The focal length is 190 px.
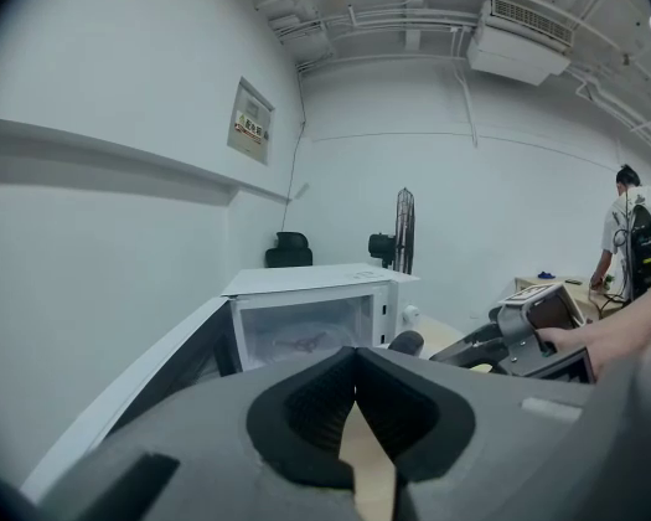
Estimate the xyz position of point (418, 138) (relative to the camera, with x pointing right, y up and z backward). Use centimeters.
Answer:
(85.6, 118.1, -145.6)

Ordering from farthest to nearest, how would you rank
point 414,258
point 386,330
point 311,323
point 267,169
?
point 414,258 → point 267,169 → point 311,323 → point 386,330

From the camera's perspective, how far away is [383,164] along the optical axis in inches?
62.76

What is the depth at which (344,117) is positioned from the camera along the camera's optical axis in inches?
65.07

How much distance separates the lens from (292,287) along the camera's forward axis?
0.376 meters

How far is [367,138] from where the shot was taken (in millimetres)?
1609

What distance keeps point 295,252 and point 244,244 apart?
18.01 inches

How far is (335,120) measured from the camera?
1686mm

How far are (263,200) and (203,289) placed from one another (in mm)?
827

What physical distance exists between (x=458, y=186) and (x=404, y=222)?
2.893 feet

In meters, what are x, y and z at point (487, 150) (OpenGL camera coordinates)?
(1.536, 1.082, -1.245)

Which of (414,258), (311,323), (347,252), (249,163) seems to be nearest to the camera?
(311,323)

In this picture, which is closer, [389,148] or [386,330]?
[386,330]

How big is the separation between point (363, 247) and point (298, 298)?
1.449 meters

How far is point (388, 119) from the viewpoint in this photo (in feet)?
4.980

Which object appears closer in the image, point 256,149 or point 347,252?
point 256,149

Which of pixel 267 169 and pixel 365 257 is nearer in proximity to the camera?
pixel 267 169

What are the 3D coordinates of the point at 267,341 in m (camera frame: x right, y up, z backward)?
(-0.178, -0.242, -0.538)

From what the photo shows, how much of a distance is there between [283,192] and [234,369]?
1.625 m

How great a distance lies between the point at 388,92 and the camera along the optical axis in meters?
1.464

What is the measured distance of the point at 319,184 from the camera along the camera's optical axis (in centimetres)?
180.8

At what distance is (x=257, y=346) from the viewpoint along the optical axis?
507mm

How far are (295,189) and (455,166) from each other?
1591mm
